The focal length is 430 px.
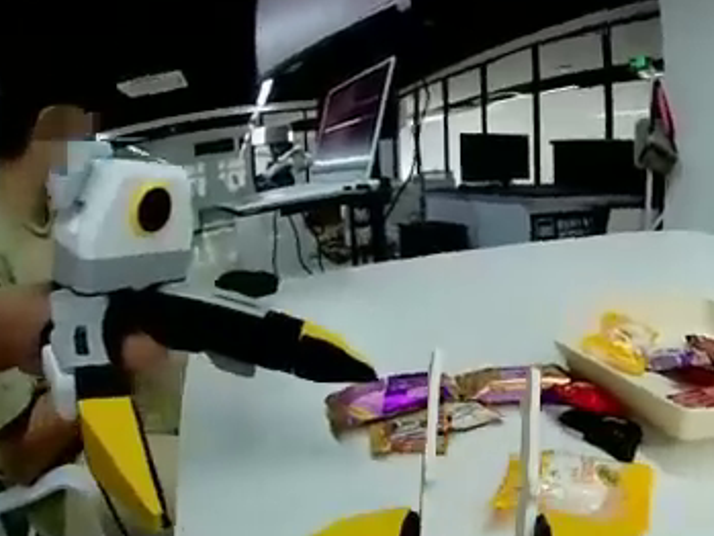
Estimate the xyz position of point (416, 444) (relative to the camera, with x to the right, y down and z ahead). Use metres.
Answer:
(0.030, 0.097, 0.223)

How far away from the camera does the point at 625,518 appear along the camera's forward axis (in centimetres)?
13.2

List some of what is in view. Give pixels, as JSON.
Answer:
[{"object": "seated person", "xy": [5, 246]}]

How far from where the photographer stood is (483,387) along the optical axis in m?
0.255

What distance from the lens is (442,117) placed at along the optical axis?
5.246 meters

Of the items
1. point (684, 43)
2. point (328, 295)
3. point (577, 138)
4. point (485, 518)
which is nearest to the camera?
point (485, 518)

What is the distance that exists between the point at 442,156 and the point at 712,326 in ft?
17.210

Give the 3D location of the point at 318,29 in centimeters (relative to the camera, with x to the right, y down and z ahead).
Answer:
(-11.0, -49.5, 80.7)

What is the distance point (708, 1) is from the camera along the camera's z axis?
5.387 ft

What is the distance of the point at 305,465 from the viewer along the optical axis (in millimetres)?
224

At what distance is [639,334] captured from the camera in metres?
0.275

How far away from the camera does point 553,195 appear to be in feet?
7.505

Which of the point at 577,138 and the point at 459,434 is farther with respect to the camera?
the point at 577,138

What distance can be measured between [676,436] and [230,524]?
0.239 meters

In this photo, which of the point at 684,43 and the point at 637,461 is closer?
the point at 637,461

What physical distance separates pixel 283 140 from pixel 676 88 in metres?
4.482

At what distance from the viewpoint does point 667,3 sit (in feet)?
6.268

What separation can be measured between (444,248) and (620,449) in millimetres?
2588
